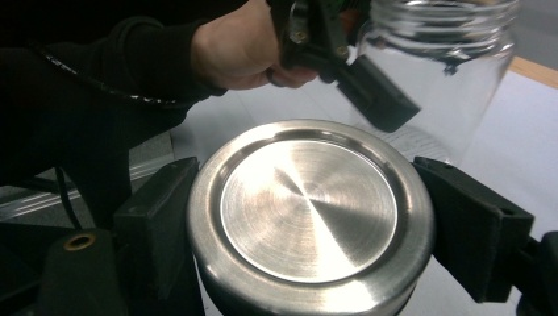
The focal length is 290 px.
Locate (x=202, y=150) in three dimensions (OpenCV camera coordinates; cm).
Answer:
(-9.1, -0.8, 34.1)

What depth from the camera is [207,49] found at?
22.8cm

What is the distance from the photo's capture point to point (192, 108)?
410 mm

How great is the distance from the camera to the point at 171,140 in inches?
14.22

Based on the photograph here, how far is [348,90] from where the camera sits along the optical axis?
15.1 centimetres

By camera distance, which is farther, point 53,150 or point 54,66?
point 53,150

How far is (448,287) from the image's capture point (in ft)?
0.688

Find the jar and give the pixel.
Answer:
(446, 73)

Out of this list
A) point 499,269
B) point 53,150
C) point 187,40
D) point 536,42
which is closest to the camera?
point 499,269

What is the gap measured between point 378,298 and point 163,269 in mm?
50

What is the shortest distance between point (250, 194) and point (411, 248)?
0.044 m

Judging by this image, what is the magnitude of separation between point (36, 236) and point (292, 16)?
1.037 feet

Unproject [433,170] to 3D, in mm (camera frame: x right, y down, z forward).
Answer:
(47, 4, 86)

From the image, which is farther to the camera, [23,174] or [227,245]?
[23,174]

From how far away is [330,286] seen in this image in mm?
65

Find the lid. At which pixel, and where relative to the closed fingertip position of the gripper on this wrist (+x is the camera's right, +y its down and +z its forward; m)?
(309,211), offset (0.000, 0.008, -0.033)

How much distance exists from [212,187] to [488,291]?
0.244 ft

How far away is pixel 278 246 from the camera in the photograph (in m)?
0.072

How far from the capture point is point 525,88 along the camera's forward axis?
40.1cm
